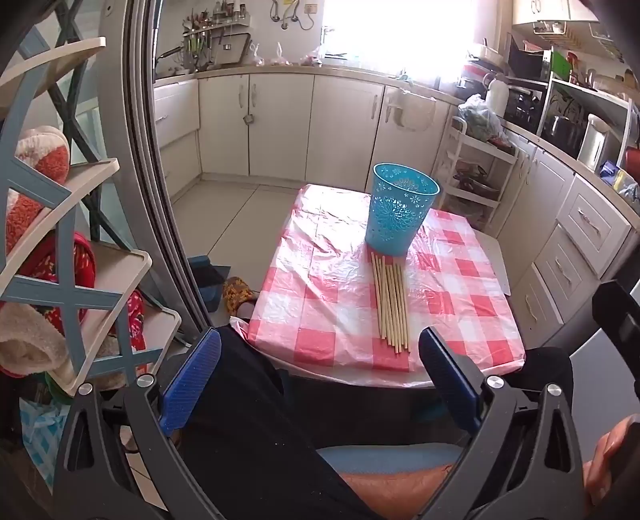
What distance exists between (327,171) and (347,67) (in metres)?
0.89

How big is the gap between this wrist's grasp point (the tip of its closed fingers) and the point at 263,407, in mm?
194

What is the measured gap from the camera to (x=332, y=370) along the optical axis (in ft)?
1.03

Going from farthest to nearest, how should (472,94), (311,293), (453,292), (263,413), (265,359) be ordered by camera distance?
(472,94)
(453,292)
(311,293)
(265,359)
(263,413)

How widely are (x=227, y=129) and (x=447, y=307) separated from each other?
1.48 metres

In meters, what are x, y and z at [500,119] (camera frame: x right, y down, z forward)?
(1.046, -0.810, 0.948)

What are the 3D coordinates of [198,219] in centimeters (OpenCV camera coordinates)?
(-66.6, -22.4, 124.1)

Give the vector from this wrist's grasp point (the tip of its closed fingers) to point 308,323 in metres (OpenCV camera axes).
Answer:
(-0.014, 0.059, 0.228)

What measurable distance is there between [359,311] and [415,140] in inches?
46.56

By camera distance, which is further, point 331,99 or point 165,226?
point 331,99

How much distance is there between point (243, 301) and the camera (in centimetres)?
77.1

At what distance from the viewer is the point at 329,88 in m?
1.07

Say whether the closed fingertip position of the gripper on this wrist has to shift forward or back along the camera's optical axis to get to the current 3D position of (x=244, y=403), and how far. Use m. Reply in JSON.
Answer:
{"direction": "forward", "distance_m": 0.110}

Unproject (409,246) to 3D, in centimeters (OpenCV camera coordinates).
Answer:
(19.6, -2.9, 50.4)

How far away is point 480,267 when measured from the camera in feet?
1.64

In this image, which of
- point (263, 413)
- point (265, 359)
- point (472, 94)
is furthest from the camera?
point (472, 94)

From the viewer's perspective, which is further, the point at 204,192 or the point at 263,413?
the point at 204,192

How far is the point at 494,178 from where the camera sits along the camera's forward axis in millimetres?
1100

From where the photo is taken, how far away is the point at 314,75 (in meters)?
1.03

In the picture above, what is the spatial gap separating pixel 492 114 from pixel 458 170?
393mm

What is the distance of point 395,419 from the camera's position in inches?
24.86

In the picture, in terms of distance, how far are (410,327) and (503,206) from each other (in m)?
1.16

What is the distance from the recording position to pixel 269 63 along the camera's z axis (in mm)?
1135

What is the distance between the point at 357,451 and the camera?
279 mm

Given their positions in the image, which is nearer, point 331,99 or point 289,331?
point 289,331

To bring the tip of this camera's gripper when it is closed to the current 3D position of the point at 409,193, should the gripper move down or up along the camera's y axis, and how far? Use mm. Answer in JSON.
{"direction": "up", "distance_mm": 148}

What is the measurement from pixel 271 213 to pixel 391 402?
1.10 metres
